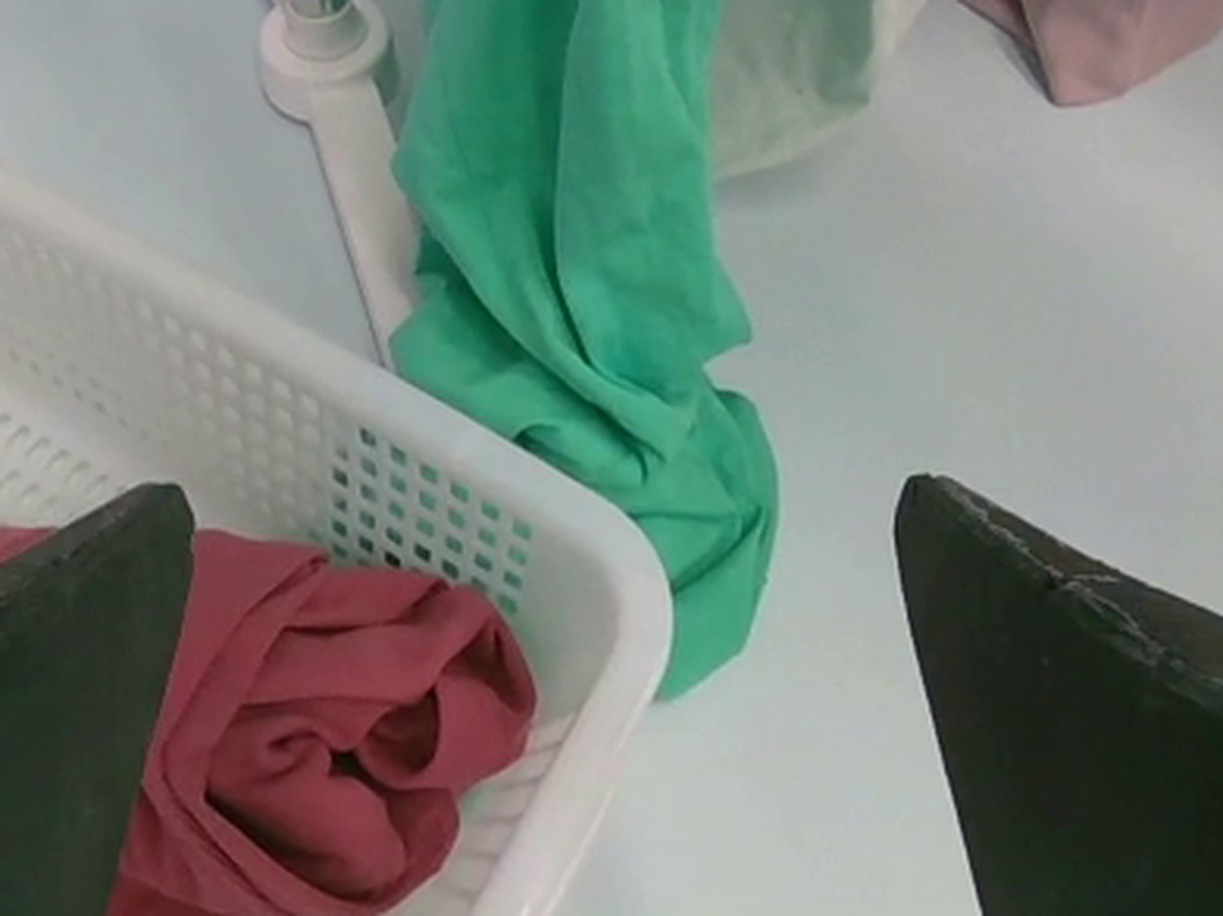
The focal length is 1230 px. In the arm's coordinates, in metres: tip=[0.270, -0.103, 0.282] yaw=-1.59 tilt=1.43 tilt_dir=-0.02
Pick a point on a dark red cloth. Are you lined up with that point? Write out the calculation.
Dark red cloth: at (311, 729)
Going straight down, the gripper lands at: (548, 801)
Error right in the image ≈ -0.062 m
Error up in the image ≈ 0.022 m
Image right, in the arm's axes = (cos(yaw), sin(yaw)) = (cos(-1.59), sin(-1.59)) = (-0.019, -1.000)
Image up, in the arm's axes = (-sin(yaw), cos(yaw)) = (1.000, -0.019)
Move = error right × image right + error up × image up = -0.062 × (-0.019, -1.000) + 0.022 × (1.000, -0.019) = (0.023, 0.062) m
Goal = tip + move = (0.270, -0.103) + (0.023, 0.062) = (0.293, -0.041) m
Length of the move = √(0.023² + 0.062²) = 0.066 m
Lined up (within 0.02 m)? 0.066 ≥ 0.02, so no
